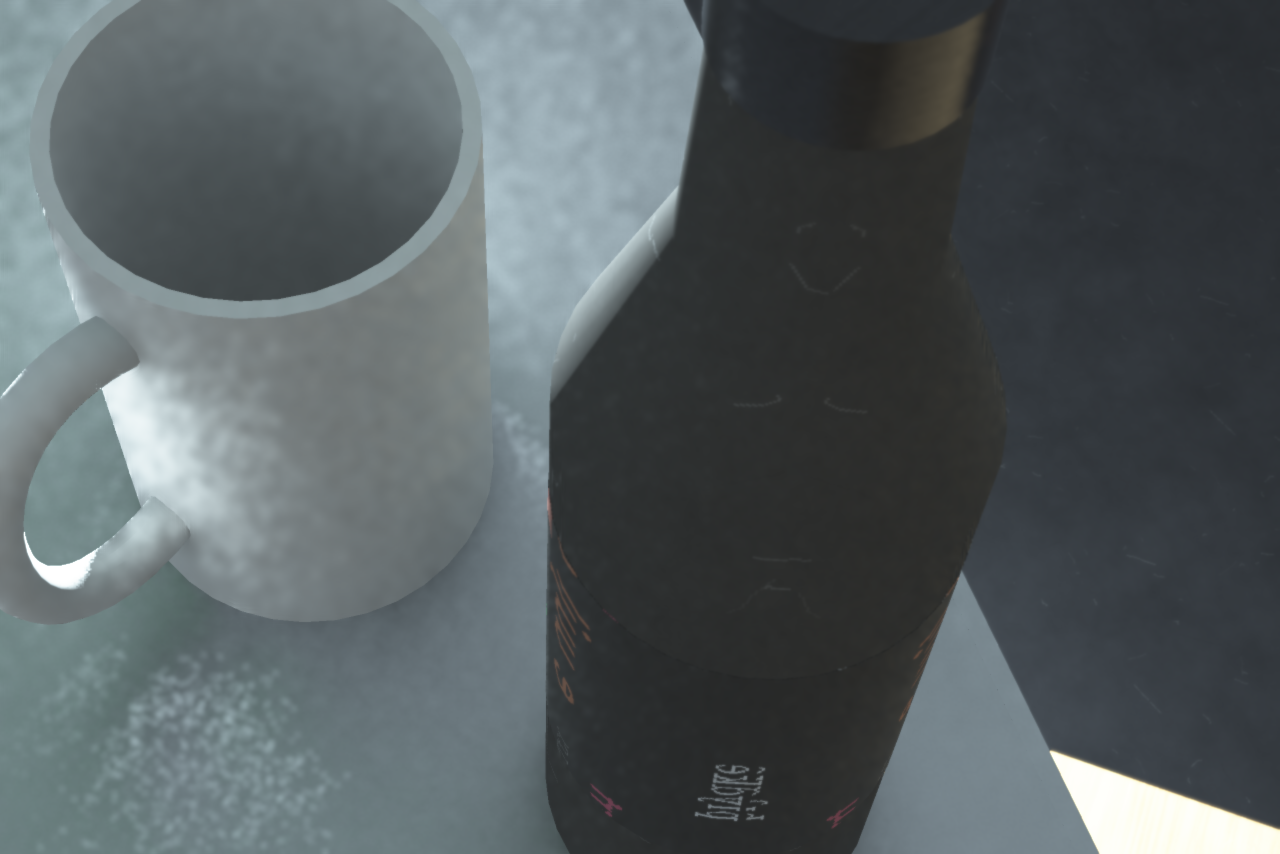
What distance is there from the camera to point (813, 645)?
29.8cm

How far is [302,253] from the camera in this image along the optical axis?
17.42 inches

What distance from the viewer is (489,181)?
48.3 centimetres

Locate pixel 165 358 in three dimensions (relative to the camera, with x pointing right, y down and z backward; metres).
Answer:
(-0.073, -0.011, -0.353)

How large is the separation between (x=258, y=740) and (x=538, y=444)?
8.0 cm

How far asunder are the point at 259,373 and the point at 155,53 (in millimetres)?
63

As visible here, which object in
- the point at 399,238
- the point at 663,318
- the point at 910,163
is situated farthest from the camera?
the point at 399,238

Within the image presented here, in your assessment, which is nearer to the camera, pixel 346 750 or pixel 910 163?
pixel 910 163

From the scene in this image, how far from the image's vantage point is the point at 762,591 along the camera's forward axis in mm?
285

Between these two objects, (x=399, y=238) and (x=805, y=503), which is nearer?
(x=805, y=503)

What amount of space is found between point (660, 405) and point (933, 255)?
40 mm

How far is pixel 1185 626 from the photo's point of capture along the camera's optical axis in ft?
5.63

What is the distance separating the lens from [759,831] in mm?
361

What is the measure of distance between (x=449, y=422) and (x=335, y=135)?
0.185 ft

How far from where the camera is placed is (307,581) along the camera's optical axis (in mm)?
418

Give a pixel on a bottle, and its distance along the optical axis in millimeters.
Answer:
(772, 441), 269 millimeters

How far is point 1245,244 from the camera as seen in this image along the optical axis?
188.6cm

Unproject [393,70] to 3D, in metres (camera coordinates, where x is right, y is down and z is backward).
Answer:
(-0.041, -0.059, -0.383)
